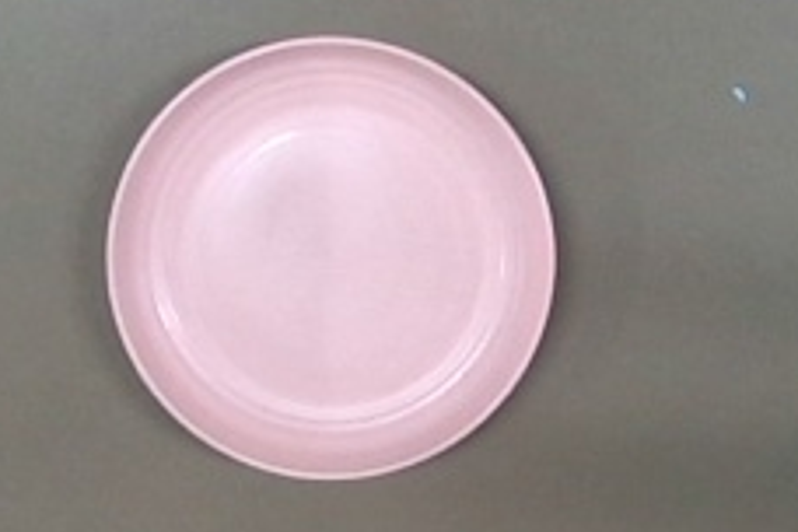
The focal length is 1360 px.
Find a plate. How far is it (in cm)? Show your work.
Location: (334, 232)
Edges: (110, 259), (554, 259)
Apparent size = 554 - 110 = 444 px
True size ≈ 20.2 cm
Distance from the camera = focal length × true size / apparent size = 1360 × 20.2 / 444 = 61.9 cm
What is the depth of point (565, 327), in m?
0.630
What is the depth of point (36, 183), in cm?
62.8
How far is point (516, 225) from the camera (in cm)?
61.5
